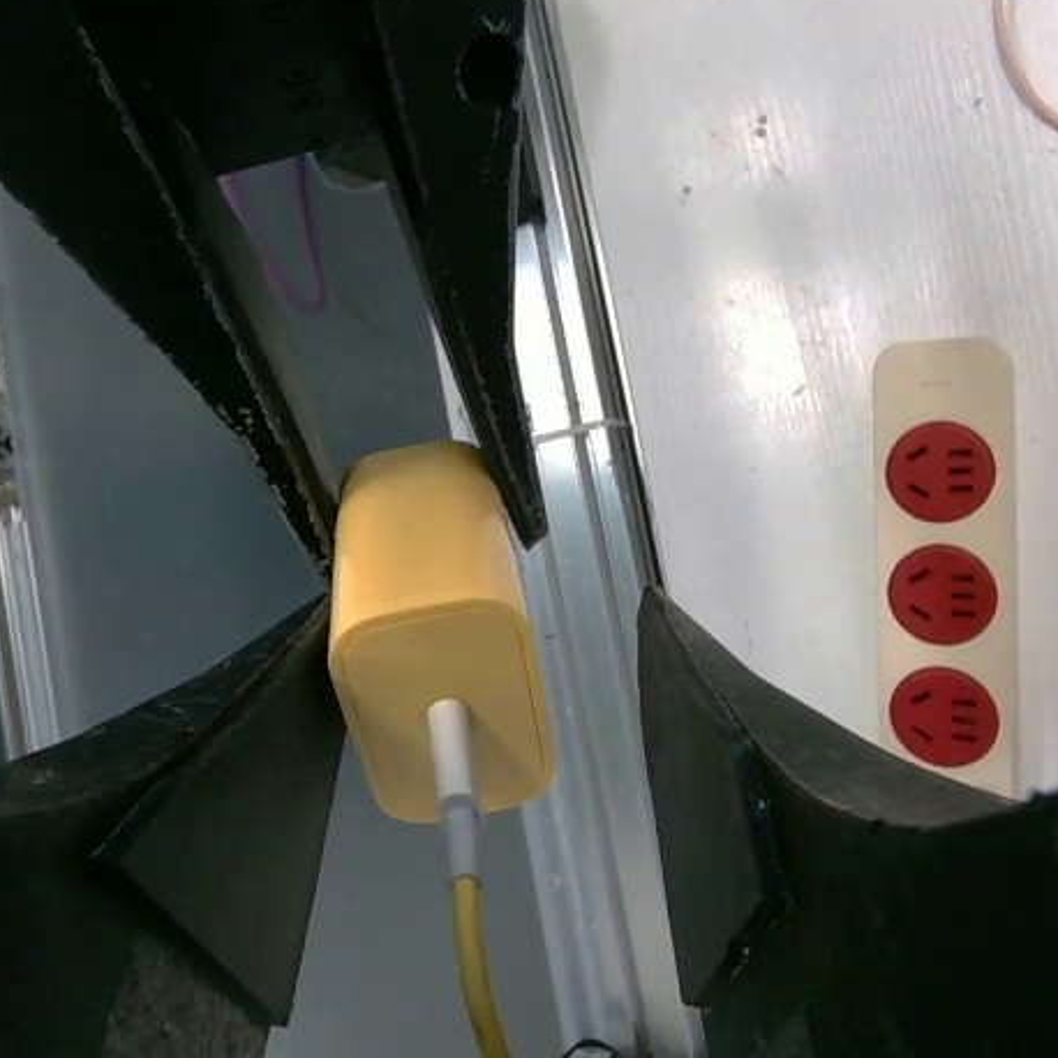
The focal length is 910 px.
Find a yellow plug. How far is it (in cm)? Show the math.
Location: (428, 629)
Endpoints: (329, 653), (524, 614)
Span in the image = √((524 − 329)² + (653 − 614)²) = 199 px
Actual span ≈ 2.6 cm
Depth = focal length × actual span ÷ span in the image = 910 × 2.6 ÷ 199 = 11.9 cm
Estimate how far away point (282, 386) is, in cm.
13.2
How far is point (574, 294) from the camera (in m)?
0.438
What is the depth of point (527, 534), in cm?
15.2
